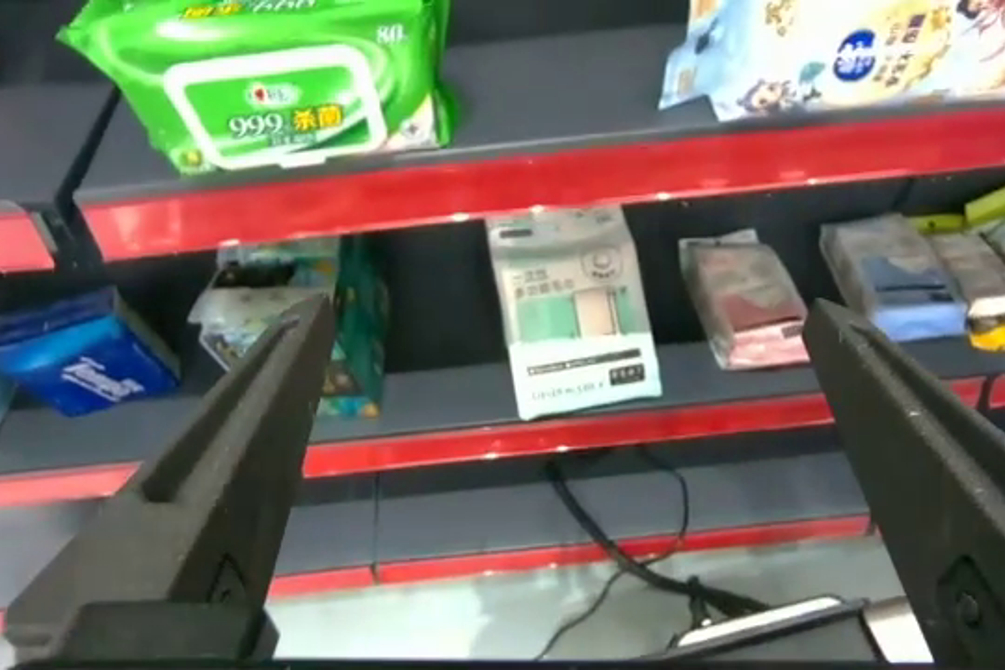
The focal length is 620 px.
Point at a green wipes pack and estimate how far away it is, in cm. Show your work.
Pixel: (268, 84)
Opposite edges: (118, 88), (440, 88)
Apparent size = 440 - 118 = 322 px
Physical size ≈ 17.7 cm
Distance from the camera = focal length * physical size / apparent size = 620 * 17.7 / 322 = 34.1 cm
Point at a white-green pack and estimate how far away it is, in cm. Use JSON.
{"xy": [572, 306], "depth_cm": 71.9}
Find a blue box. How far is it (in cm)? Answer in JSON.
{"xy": [71, 350], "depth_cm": 65.8}
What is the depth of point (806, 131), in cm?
41.6
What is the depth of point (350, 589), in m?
1.120
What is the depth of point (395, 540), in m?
1.025
